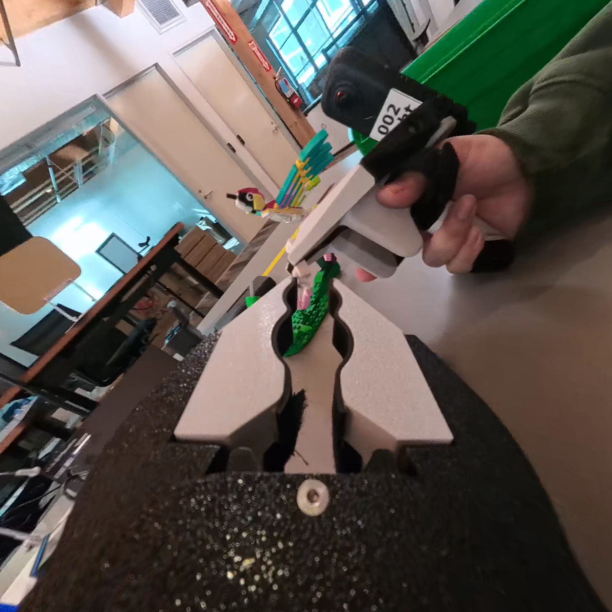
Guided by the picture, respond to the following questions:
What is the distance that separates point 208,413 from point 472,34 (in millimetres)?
620

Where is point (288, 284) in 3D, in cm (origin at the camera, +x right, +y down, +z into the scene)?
(-0.8, -1.0, 12.4)

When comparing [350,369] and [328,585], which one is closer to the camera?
[328,585]

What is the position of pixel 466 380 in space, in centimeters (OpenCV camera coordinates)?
(10.0, 4.6, 16.7)

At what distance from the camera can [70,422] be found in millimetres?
2141

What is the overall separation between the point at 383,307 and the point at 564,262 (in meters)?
0.131

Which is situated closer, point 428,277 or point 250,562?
point 250,562

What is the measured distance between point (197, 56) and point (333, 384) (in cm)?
542.5

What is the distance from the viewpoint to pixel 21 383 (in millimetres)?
1199

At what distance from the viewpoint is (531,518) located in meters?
0.050

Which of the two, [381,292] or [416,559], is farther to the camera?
[381,292]

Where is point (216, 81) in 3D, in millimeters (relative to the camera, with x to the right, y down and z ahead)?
(-1334, -3345, 4113)

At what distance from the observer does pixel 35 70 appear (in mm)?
2905

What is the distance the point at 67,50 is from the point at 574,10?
4.748 meters

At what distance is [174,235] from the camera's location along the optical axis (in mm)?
1680

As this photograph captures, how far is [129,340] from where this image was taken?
219.5cm

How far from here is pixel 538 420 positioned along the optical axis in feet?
0.434

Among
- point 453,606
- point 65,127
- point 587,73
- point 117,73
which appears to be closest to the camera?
point 453,606

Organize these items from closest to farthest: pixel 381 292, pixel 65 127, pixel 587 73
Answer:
pixel 587 73 → pixel 381 292 → pixel 65 127

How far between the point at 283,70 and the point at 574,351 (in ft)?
20.328

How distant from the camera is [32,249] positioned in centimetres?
126.4

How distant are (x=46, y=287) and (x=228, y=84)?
443.6 cm

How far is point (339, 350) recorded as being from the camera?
0.347 ft
